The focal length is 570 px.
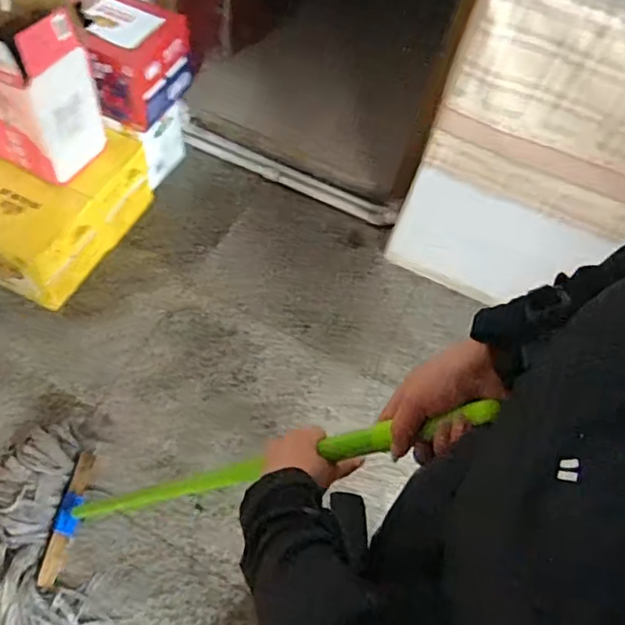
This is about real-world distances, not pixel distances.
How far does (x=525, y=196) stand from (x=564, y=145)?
161mm

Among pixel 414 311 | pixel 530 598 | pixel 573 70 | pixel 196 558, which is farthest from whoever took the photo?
pixel 414 311

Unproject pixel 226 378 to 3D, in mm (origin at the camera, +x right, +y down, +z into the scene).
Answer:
(-237, 175, 1544)

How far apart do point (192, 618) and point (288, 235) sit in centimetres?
110.2

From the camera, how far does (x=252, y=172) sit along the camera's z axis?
77.37 inches

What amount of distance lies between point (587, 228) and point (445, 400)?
1079 mm

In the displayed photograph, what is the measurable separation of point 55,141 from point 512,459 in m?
1.358

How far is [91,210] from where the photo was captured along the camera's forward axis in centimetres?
151.1

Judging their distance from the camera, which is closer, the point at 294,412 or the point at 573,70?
the point at 573,70

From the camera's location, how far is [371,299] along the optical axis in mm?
1757

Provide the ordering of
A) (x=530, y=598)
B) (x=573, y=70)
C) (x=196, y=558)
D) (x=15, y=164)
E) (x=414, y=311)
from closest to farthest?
(x=530, y=598) → (x=573, y=70) → (x=196, y=558) → (x=15, y=164) → (x=414, y=311)

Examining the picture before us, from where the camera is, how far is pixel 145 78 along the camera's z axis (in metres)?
1.464

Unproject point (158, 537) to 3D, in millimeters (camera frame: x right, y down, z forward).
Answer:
(-356, 511, 1317)

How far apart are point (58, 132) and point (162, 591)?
1121 millimetres

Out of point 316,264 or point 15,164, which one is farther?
point 316,264

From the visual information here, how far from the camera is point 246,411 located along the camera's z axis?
1495 millimetres

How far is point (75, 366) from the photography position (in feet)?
4.906

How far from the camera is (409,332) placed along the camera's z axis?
5.545 ft

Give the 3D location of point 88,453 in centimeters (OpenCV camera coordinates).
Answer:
(-53.9, 33.4, 134.8)

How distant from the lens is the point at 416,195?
1.557m

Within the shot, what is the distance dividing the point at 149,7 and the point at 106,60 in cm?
21.9

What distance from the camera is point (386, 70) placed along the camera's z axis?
6.973ft
